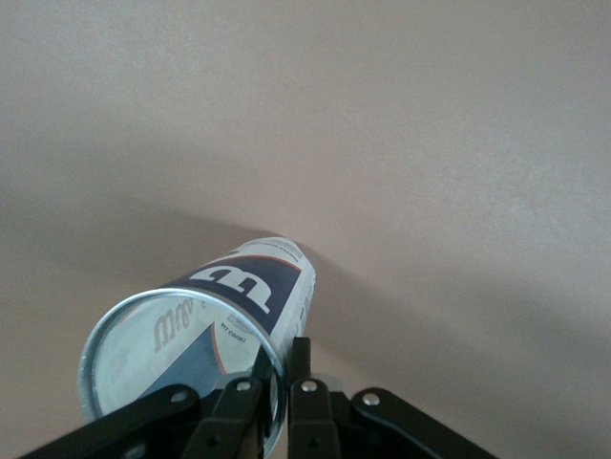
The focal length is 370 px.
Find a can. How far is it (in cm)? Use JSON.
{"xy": [194, 332], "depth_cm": 20.3}
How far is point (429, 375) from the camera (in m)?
0.344
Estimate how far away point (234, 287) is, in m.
0.149
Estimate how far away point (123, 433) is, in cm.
9.7
